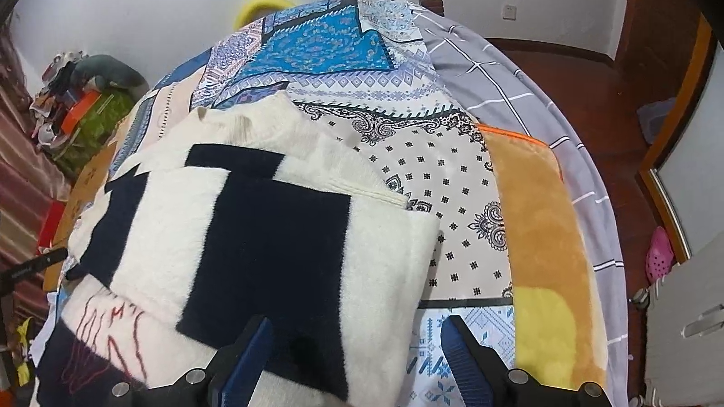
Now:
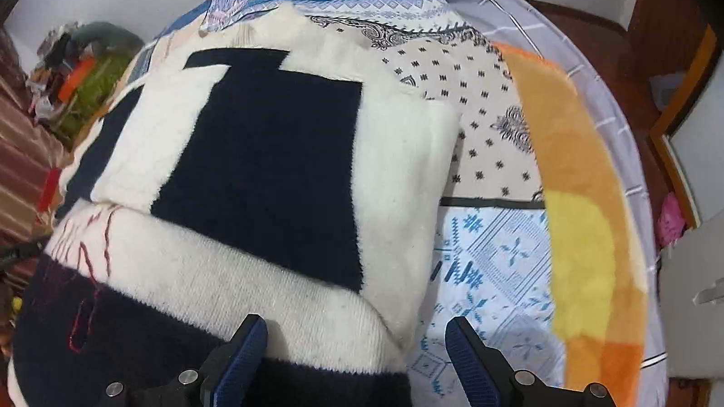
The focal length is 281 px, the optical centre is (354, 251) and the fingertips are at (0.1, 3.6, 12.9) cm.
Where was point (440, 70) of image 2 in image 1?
[424, 167]
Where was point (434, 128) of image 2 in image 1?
[413, 245]
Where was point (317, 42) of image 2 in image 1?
[309, 141]
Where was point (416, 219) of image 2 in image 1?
[394, 335]
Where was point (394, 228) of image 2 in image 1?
[374, 347]
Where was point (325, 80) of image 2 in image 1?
[317, 193]
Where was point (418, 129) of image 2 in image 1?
[399, 246]
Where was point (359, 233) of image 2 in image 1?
[345, 357]
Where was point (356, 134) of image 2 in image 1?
[344, 256]
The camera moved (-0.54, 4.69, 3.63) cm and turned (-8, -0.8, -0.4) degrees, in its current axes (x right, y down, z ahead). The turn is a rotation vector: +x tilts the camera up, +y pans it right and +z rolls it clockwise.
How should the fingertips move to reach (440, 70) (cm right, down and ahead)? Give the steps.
Same point in image 1: (424, 167)
Lens distortion: too large to triangulate
Depth ≈ 20.2 cm
Right of the camera ≈ 7.6 cm
Down from the camera ≈ -16.0 cm
From the fingertips = (right, down, depth) - fingertips = (7.6, -16.0, 20.2) - (0.1, 3.6, 12.9) = (7.5, -19.6, 7.3) cm
Between the fingers? no
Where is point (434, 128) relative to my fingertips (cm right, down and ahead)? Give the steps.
Same point in image 1: (413, 245)
Lens distortion: too large to triangulate
Depth ≈ 16.9 cm
Right of the camera ≈ 5.3 cm
Down from the camera ≈ -8.2 cm
From the fingertips = (right, down, depth) - fingertips = (5.3, -8.2, 16.9) - (0.1, 3.6, 12.9) = (5.2, -11.8, 4.0) cm
Between the fingers? no
